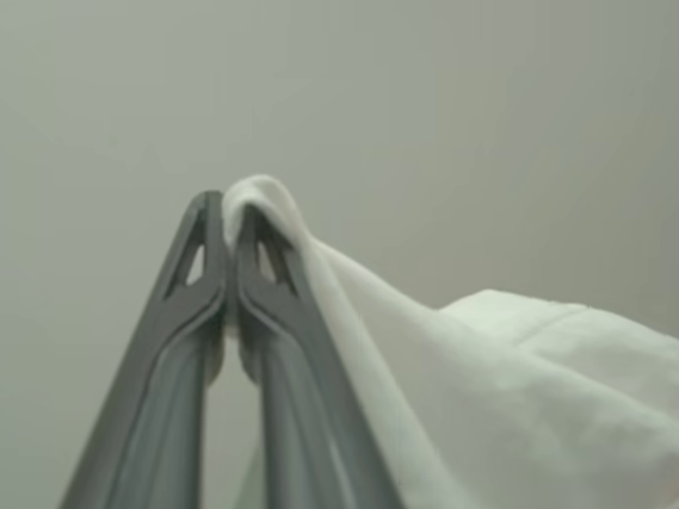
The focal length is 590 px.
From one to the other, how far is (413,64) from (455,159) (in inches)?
3.75

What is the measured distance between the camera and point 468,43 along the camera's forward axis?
0.560 m

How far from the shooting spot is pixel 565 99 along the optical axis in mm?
584

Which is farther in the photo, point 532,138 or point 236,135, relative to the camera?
point 532,138

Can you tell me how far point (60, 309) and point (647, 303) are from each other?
1.710 ft

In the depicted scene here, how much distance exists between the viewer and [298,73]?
0.522 m

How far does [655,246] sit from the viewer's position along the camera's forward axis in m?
0.591

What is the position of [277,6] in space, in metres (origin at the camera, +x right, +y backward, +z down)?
(-0.053, -0.520, -0.230)

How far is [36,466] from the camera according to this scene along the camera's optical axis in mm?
511

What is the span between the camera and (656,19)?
590 mm

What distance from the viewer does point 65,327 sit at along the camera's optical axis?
0.503m

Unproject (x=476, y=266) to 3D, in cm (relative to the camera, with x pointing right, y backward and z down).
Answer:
(12.0, -56.8, 0.8)

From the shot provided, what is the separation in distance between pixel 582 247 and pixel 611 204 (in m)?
0.049

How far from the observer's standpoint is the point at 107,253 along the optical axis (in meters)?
0.500

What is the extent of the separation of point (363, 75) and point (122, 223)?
0.851ft

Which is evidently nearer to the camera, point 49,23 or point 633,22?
point 49,23

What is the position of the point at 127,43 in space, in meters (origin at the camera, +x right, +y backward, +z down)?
(-0.184, -0.477, -0.187)

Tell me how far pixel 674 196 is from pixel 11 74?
2.002ft

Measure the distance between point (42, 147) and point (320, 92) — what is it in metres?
0.257

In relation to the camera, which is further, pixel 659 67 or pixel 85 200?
pixel 659 67

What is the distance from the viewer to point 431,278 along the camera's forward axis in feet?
1.845
